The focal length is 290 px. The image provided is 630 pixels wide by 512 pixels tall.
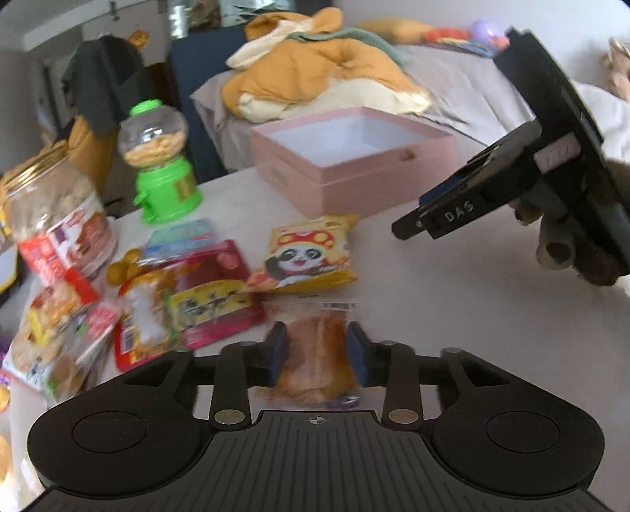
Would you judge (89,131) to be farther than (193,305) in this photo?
Yes

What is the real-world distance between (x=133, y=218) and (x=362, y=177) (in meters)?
0.31

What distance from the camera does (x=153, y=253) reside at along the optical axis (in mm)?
236

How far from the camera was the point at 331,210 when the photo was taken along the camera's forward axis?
280mm

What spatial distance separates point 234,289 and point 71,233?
0.630 ft

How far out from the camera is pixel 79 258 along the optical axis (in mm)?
237

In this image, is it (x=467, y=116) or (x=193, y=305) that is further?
(x=467, y=116)

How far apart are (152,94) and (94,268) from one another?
143.1 cm

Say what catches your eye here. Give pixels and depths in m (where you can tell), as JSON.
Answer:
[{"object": "pink box", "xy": [354, 158]}, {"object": "red packet", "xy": [197, 299], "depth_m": 0.209}, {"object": "yellow panda snack bag", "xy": [309, 254], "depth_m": 0.219}, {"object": "green candy dispenser", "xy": [163, 162], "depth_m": 0.307}, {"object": "bed", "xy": [453, 79], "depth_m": 0.838}, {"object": "clear-wrapped orange pastry", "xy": [315, 355]}]

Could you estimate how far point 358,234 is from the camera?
0.932ft

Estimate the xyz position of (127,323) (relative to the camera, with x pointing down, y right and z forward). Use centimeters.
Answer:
(5.1, -15.1, 19.8)

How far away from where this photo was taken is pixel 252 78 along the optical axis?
900 millimetres

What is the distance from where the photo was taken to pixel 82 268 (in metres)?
0.24

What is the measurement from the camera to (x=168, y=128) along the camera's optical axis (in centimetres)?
29.3

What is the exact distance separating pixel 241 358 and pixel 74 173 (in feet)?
1.01

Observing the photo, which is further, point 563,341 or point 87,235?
point 87,235

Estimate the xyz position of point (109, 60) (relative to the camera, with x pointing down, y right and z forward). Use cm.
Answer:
(-85.5, -88.5, 80.2)

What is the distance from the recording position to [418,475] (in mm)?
42
